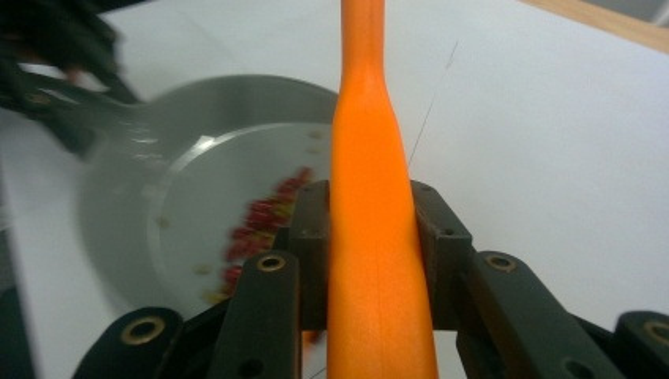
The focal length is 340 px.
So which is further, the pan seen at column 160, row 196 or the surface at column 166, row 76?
the surface at column 166, row 76
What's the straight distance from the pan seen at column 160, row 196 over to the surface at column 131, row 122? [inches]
2.0 in
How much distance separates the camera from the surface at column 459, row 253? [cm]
7.5 cm
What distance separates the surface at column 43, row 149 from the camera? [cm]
25.4 cm
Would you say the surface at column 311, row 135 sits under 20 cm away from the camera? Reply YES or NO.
NO
